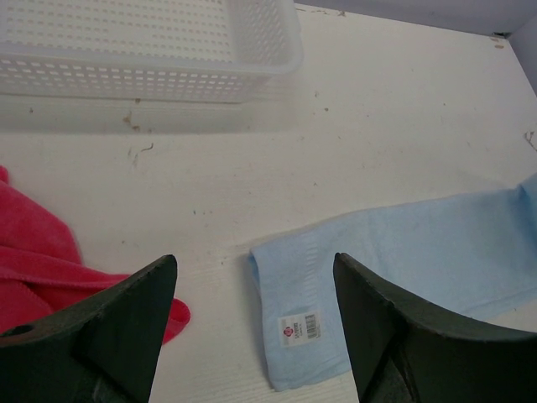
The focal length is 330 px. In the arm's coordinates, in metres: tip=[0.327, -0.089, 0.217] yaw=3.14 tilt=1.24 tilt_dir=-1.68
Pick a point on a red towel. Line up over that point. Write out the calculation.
Red towel: at (45, 279)
Where the gripper would land: (202, 300)
Gap right in the picture ≈ -0.130 m
Gap up in the picture ≈ 0.009 m
Picture right, in the arm's axes = (cos(yaw), sin(yaw)) = (cos(3.14), sin(3.14)) = (-1.000, 0.002)
Picture up, in the arm's axes = (-sin(yaw), cos(yaw)) = (-0.002, -1.000)
Move = gap right × picture right + gap up × picture up = -0.130 × (-1.000, 0.002) + 0.009 × (-0.002, -1.000) = (0.130, -0.009) m
New position = tip + move = (0.327, -0.089) + (0.130, -0.009) = (0.457, -0.098) m
Distance to move = √(0.130² + (-0.009)²) = 0.130 m
Lined up before the move (within 0.02 m)? 0.130 ≥ 0.02, so no
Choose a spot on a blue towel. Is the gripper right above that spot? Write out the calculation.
Blue towel: at (461, 251)
Where the gripper would land: (202, 300)
Gap right in the picture ≈ 0.362 m
Gap up in the picture ≈ 0.077 m
Picture right, in the arm's axes = (cos(yaw), sin(yaw)) = (cos(3.14), sin(3.14)) = (-1.000, 0.002)
Picture up, in the arm's axes = (-sin(yaw), cos(yaw)) = (-0.002, -1.000)
Move = gap right × picture right + gap up × picture up = 0.362 × (-1.000, 0.002) + 0.077 × (-0.002, -1.000) = (-0.362, -0.076) m
New position = tip + move = (0.327, -0.089) + (-0.362, -0.076) = (-0.035, -0.165) m
Distance to move = √((-0.362)² + (-0.076)²) = 0.370 m
Lined up (within 0.02 m)? 0.370 ≥ 0.02, so no
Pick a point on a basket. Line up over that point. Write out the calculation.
Basket: at (198, 50)
Where the gripper would land: (202, 300)
Gap right in the picture ≈ -0.031 m
Gap up in the picture ≈ 0.318 m
Picture right, in the arm's axes = (cos(yaw), sin(yaw)) = (cos(3.14), sin(3.14)) = (-1.000, 0.002)
Picture up, in the arm's axes = (-sin(yaw), cos(yaw)) = (-0.002, -1.000)
Move = gap right × picture right + gap up × picture up = -0.031 × (-1.000, 0.002) + 0.318 × (-0.002, -1.000) = (0.030, -0.318) m
New position = tip + move = (0.327, -0.089) + (0.030, -0.318) = (0.357, -0.407) m
Distance to move = √(0.030² + (-0.318)²) = 0.319 m
Lined up before the move (within 0.02 m)? 0.319 ≥ 0.02, so no
